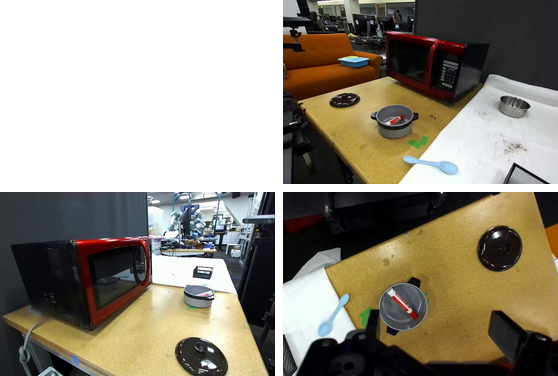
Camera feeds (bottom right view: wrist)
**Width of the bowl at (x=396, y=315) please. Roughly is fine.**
133 millimetres

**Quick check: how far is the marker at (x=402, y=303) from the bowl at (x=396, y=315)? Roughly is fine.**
65 millimetres

